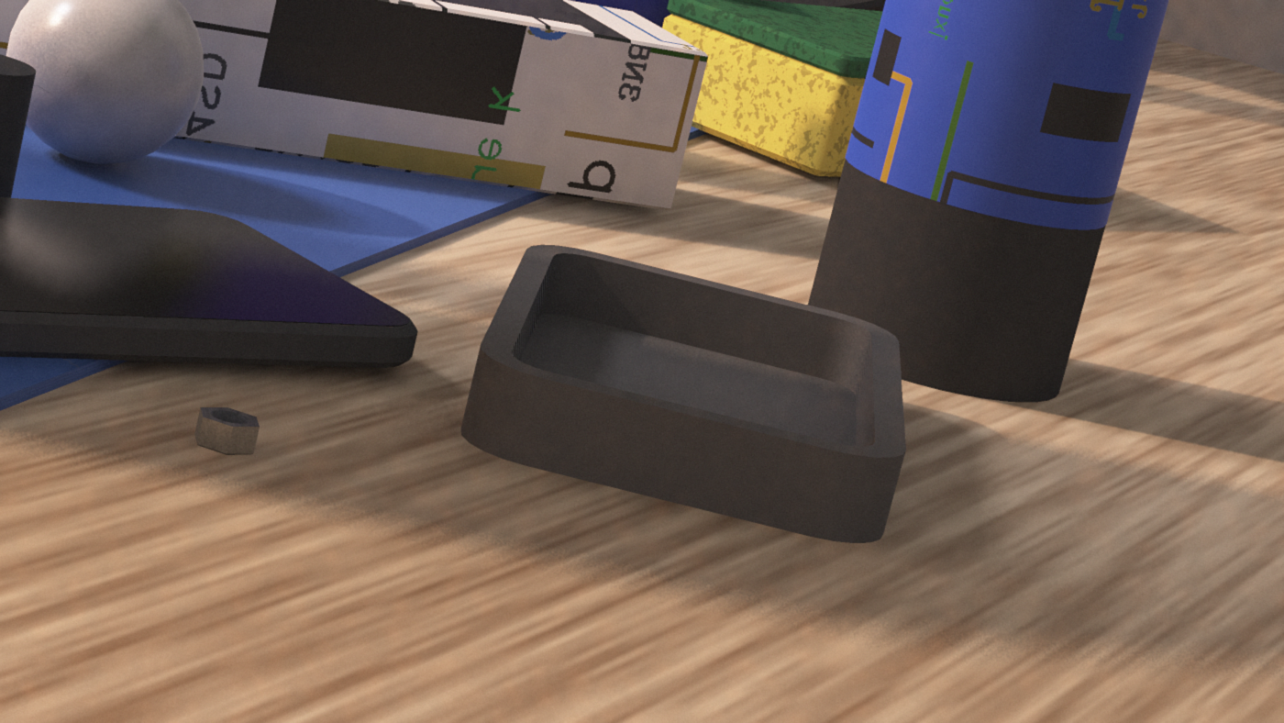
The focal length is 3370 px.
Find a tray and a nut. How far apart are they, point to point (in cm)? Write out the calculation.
Tray: pixel (699, 369), depth ≈ 68.7 cm
Nut: pixel (226, 430), depth ≈ 56.1 cm
Gap across the image ≈ 8.1 cm
Depth gap = 68.7 - 56.1 = 12.6 cm
Straight-line distance = √(gap across the image² + depth gap²) = √(8.1² + 12.6²) = 15.0 cm
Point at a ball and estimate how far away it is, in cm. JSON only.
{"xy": [108, 74], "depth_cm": 71.6}
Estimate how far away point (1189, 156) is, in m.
1.178
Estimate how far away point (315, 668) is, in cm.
47.4
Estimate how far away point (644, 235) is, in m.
0.820
